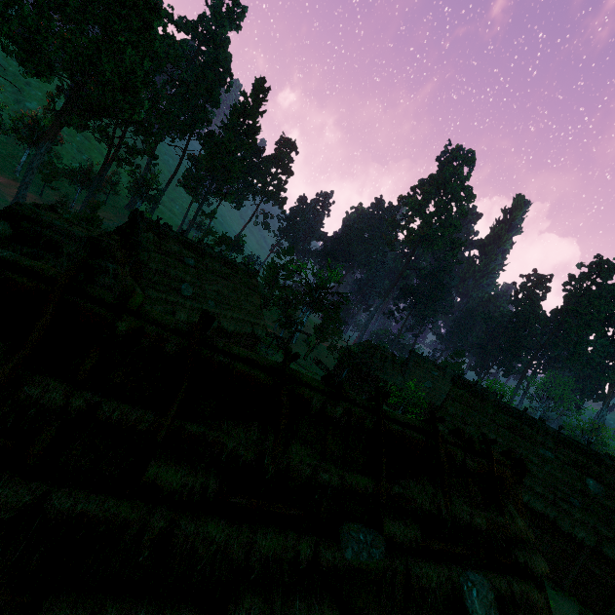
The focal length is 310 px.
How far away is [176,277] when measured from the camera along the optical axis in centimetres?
2071

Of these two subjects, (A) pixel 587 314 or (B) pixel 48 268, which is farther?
(A) pixel 587 314

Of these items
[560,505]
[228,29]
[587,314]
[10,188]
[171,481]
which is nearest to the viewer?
[171,481]

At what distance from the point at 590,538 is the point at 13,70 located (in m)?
97.0

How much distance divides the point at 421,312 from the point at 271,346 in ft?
160

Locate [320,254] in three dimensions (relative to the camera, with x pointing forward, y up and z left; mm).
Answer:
(78226, 13215, -3109)

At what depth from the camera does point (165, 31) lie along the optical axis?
42418mm

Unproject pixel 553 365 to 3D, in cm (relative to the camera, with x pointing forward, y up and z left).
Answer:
(7455, -1397, -5865)

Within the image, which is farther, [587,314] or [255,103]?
[587,314]

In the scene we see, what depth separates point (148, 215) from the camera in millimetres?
45149

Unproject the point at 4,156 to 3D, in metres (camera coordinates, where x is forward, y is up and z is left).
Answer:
(45.12, 21.86, 43.90)

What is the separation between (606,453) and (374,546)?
84.3 ft

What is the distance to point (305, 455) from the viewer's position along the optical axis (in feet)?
17.5

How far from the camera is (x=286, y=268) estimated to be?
55.7m

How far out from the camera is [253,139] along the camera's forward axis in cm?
5786

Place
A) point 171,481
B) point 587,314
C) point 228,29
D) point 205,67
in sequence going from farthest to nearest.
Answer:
point 587,314
point 228,29
point 205,67
point 171,481

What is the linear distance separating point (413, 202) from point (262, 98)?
38439 mm

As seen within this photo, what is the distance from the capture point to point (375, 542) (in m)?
5.17

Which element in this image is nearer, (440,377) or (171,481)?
(171,481)

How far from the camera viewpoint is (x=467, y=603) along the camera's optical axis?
5444mm

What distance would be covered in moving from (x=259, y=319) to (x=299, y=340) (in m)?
28.4

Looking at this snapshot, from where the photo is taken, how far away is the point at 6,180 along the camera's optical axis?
4019cm

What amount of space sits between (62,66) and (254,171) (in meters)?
34.6
